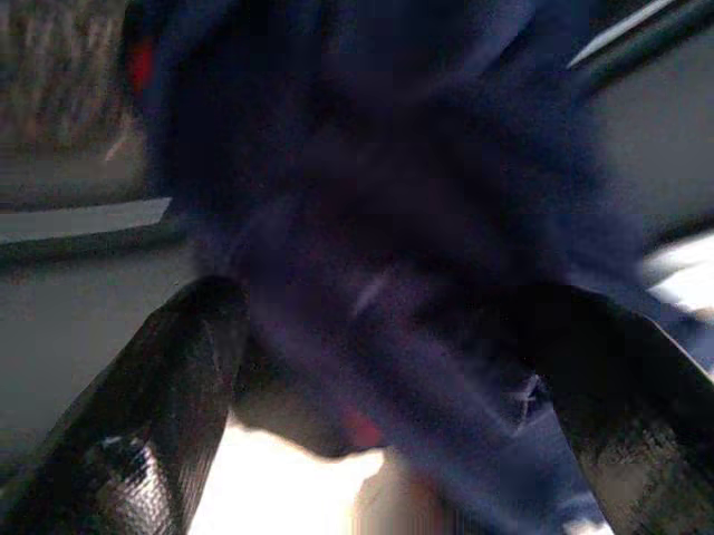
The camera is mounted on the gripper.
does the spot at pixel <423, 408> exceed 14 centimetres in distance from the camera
no
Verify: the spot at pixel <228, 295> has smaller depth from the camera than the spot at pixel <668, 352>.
no
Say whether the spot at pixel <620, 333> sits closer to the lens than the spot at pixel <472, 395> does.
yes
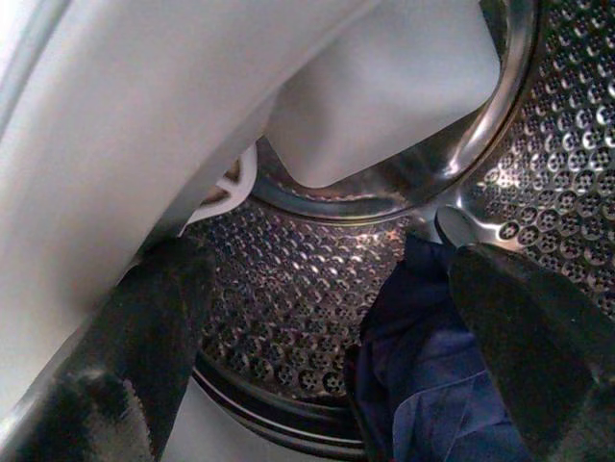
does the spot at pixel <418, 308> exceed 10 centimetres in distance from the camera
yes
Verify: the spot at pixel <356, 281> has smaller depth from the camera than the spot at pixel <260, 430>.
no
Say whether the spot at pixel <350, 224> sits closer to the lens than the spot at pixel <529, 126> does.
no
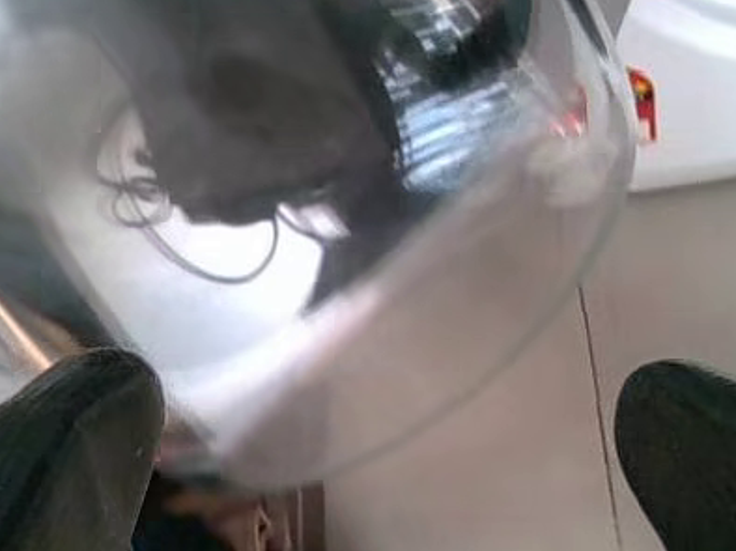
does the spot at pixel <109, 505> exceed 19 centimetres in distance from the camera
no
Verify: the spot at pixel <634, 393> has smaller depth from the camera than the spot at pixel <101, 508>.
no
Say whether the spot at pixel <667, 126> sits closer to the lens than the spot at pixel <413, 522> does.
yes
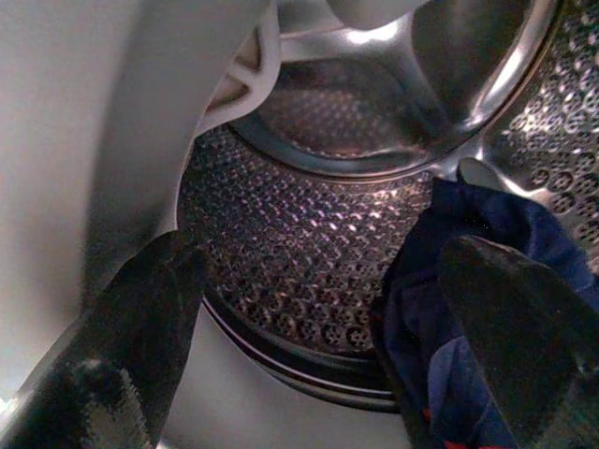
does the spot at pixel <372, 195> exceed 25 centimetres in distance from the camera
yes
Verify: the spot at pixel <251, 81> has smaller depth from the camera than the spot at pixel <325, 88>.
yes
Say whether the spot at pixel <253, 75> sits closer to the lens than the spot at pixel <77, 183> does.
no
